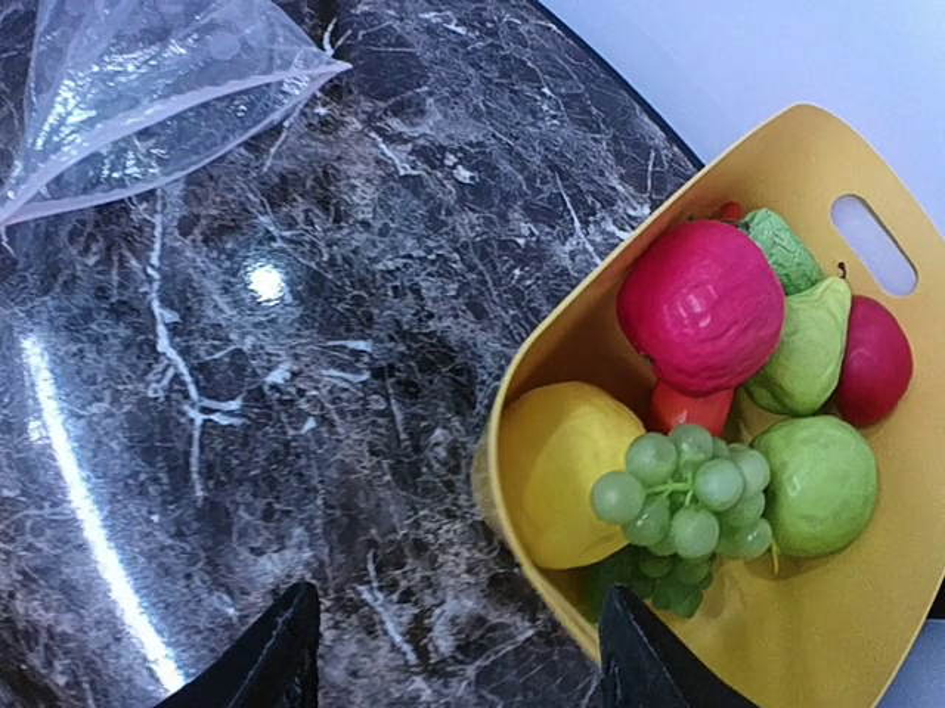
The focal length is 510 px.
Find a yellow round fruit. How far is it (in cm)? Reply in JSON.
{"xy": [566, 434], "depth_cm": 17.9}
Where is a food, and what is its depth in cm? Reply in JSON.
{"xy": [877, 360], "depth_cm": 22.9}
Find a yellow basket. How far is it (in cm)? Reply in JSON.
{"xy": [815, 634], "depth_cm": 19.0}
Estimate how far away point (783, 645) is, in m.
0.200
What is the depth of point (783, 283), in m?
0.245
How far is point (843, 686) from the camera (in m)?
0.161
